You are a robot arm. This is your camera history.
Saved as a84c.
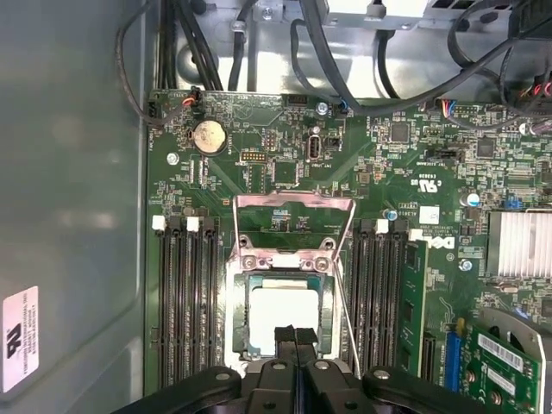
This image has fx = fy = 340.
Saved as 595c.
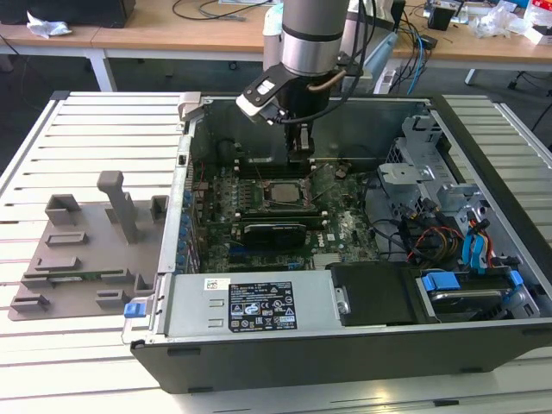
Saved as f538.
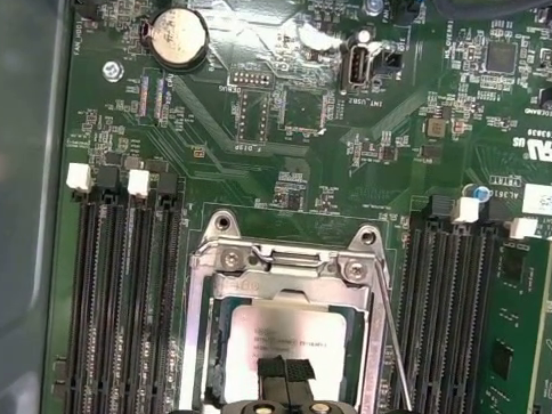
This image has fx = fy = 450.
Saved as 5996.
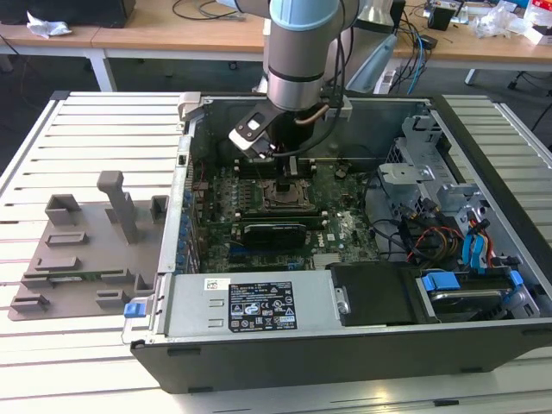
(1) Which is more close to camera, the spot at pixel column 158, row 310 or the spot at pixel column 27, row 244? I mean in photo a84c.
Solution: The spot at pixel column 27, row 244
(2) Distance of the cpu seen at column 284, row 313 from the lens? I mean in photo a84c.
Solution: 219 mm
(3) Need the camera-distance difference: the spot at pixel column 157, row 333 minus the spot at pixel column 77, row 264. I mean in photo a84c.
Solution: 78 mm
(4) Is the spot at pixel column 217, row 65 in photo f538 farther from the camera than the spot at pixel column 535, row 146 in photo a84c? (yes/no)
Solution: No
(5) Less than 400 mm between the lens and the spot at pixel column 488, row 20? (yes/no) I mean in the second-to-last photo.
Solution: Yes
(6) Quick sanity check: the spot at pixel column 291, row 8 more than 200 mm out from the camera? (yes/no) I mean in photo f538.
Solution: No
